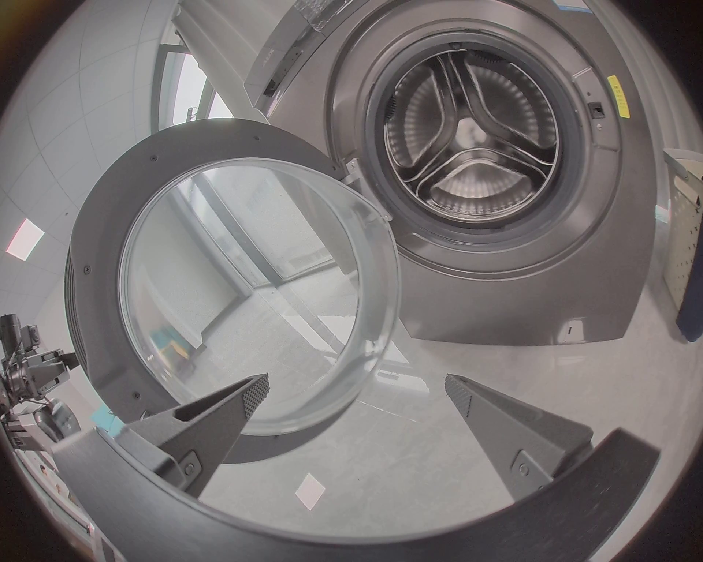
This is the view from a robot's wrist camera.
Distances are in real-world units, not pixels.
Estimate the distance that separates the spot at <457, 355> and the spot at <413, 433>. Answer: approx. 233 millimeters
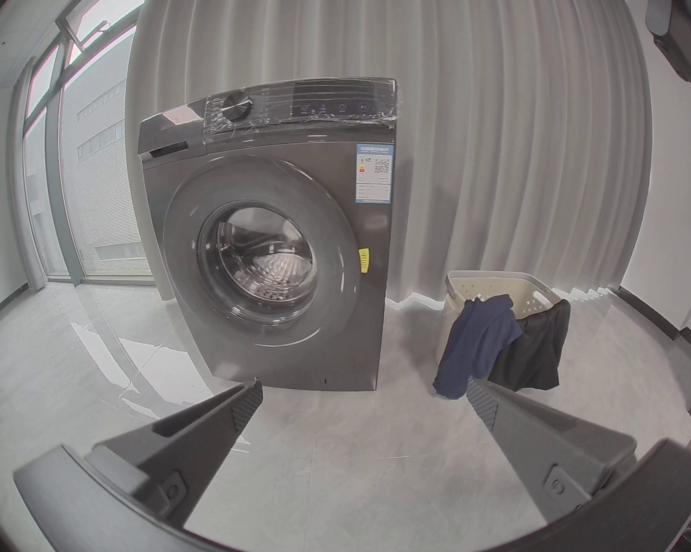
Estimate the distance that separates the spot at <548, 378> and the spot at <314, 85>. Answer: approx. 968 millimeters
